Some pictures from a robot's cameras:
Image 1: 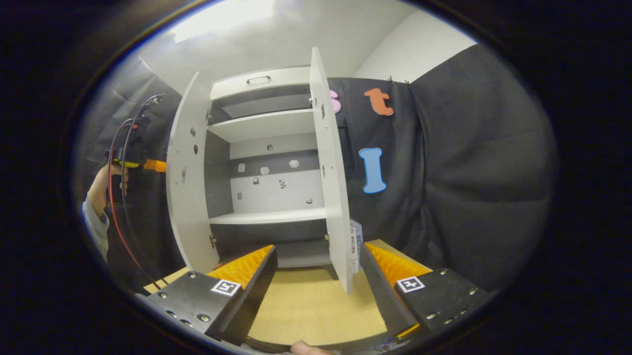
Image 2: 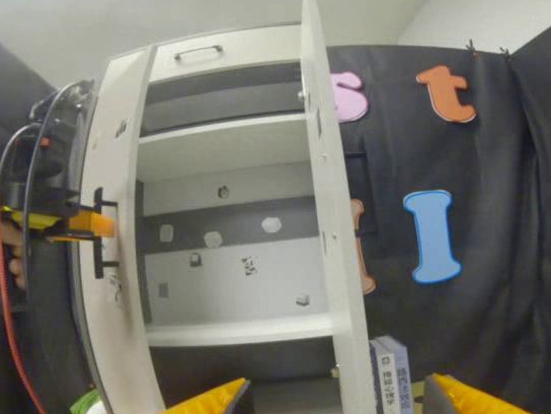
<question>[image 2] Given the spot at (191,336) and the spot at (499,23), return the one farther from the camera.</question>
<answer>spot at (499,23)</answer>
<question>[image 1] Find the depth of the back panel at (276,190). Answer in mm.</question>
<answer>848</answer>
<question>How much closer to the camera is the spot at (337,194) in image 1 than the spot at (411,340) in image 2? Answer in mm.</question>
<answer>549</answer>
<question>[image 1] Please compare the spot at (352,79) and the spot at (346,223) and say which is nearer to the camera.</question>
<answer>spot at (346,223)</answer>
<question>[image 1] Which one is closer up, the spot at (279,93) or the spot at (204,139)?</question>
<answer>spot at (204,139)</answer>
